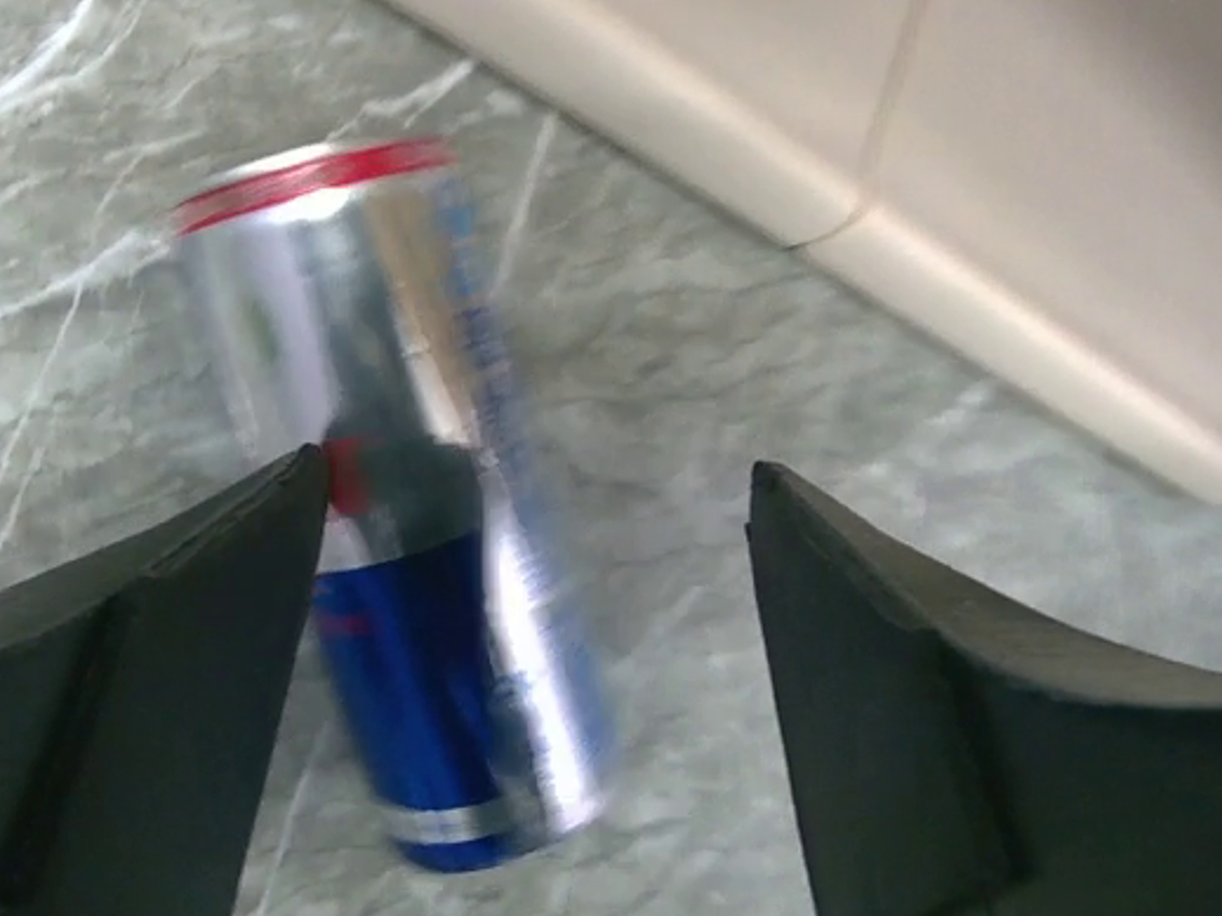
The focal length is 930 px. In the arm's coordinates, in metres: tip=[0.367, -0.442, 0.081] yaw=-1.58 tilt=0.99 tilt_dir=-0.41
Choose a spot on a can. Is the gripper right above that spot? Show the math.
Can: at (326, 255)
Spot straight below the gripper: (493, 468)
Gap right in the image ≈ -0.029 m
Gap up in the image ≈ 0.036 m
Image right, in the arm's axes = (cos(yaw), sin(yaw)) = (cos(-1.58), sin(-1.58)) = (-0.009, -1.000)
Image up, in the arm's axes = (-sin(yaw), cos(yaw)) = (1.000, -0.009)
Move = gap right × image right + gap up × image up = -0.029 × (-0.009, -1.000) + 0.036 × (1.000, -0.009) = (0.036, 0.029) m
Goal = tip + move = (0.367, -0.442) + (0.036, 0.029) = (0.403, -0.413) m
Distance to move = √(0.036² + 0.029²) = 0.046 m
Lined up (within 0.02 m)? 0.046 ≥ 0.02, so no
